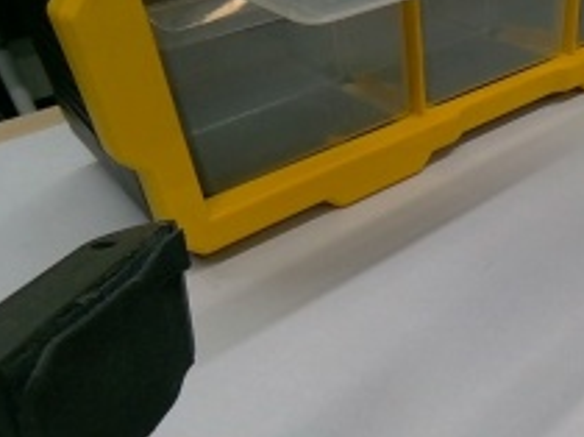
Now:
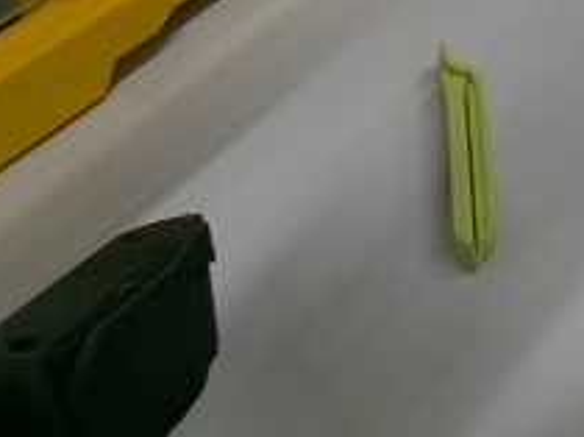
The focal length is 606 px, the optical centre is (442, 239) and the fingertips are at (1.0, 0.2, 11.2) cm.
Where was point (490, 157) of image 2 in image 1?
out of view
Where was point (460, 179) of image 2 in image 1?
out of view
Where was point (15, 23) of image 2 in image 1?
[391, 124]
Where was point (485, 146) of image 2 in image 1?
out of view
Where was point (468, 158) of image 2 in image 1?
out of view
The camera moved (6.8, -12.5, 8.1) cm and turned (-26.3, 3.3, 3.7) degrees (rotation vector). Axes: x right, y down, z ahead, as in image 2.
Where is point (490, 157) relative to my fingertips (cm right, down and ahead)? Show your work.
In image 1: out of view, so can't triangulate
Depth by eye ≈ 15.6 cm
Right of the camera = (x - centre x) · depth / focal length = (490 - 442) · 15.6 / 606 = 1.2 cm
Down from the camera = (y - centre y) · depth / focal length = (157 - 239) · 15.6 / 606 = -2.1 cm
From the fingertips = (right, down, depth) - fingertips = (1.2, -2.1, 15.6) - (1.0, 0.2, 11.2) = (0.2, -2.3, 4.4) cm
Between the fingers? no
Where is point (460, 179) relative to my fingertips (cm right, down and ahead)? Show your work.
In image 1: out of view, so can't triangulate
Depth by eye ≈ 15.0 cm
Right of the camera = (x - centre x) · depth / focal length = (460 - 442) · 15.0 / 606 = 0.4 cm
Down from the camera = (y - centre y) · depth / focal length = (179 - 239) · 15.0 / 606 = -1.5 cm
From the fingertips = (right, down, depth) - fingertips = (0.4, -1.5, 15.0) - (1.0, 0.2, 11.2) = (-0.6, -1.7, 3.8) cm
Between the fingers? no
